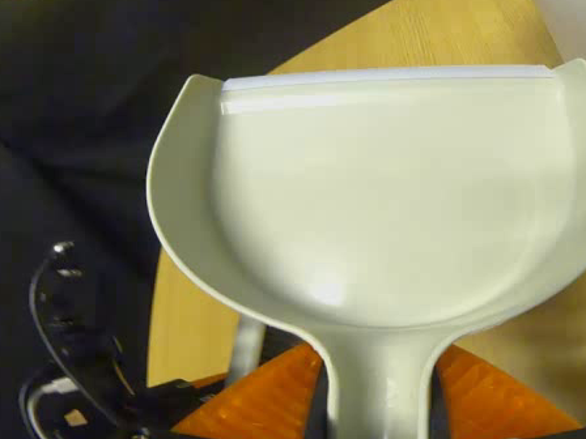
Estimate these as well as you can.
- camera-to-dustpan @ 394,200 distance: 0.158 m
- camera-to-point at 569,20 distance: 0.182 m
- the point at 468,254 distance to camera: 0.145 m
